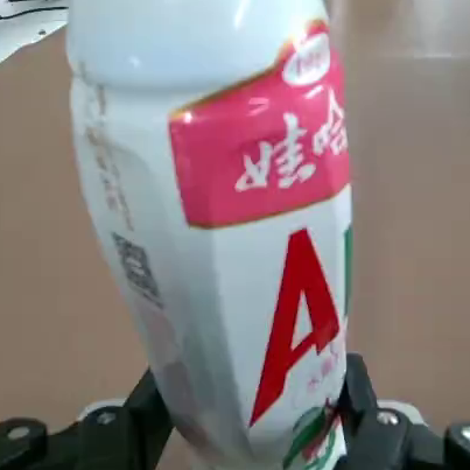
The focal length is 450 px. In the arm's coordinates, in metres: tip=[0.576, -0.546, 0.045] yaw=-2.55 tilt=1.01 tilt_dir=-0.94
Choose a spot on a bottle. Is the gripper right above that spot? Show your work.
Bottle: pixel (211, 141)
Where the gripper would land: (273, 435)
Gap right in the image ≈ 0.006 m, ignoring height (the point only appears left of the landing spot because of the viewpoint)
Gap up in the image ≈ -0.031 m, ignoring height (the point only appears above the landing spot because of the viewpoint)
Image right, in the arm's axes = (cos(yaw), sin(yaw)) = (cos(-2.55), sin(-2.55)) = (-0.830, -0.558)
Image up, in the arm's axes = (-sin(yaw), cos(yaw)) = (0.558, -0.830)
Move = gap right * image right + gap up * image up = 0.006 * (-0.830, -0.558) + (-0.031) * (0.558, -0.830) = (-0.022, 0.022) m
Target = tip + move = (0.576, -0.546) + (-0.022, 0.022) = (0.554, -0.524) m
Distance to move = sqrt((-0.022)^2 + 0.022^2) = 0.031 m
Lined up (within 0.02 m)? 0.031 >= 0.02, so no
